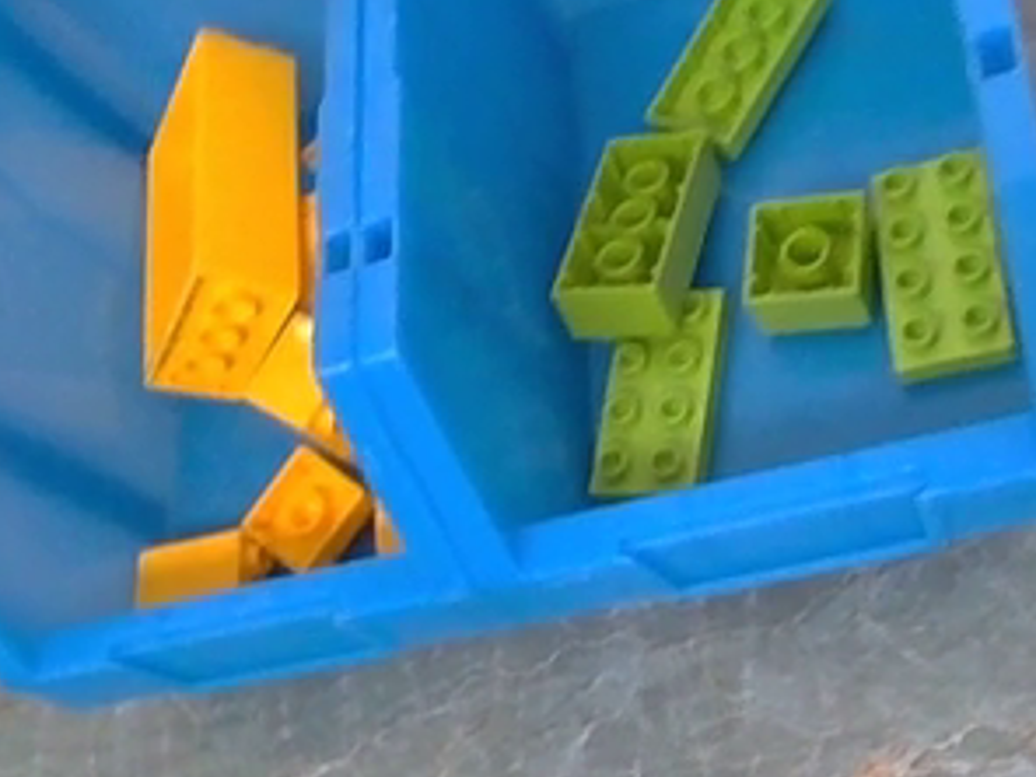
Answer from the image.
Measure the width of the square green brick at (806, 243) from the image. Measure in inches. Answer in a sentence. From the image, the width of the square green brick at (806, 243) is estimated at 1.4 in.
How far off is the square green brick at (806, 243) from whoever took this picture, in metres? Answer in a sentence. The camera sees the square green brick at (806, 243) at a depth of 0.382 m.
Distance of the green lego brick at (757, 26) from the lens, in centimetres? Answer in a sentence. Seen from the camera, the green lego brick at (757, 26) lies at a depth of 42.0 cm.
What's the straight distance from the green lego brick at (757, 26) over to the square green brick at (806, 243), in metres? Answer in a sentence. The actual distance between the green lego brick at (757, 26) and the square green brick at (806, 243) is close to 0.085 m.
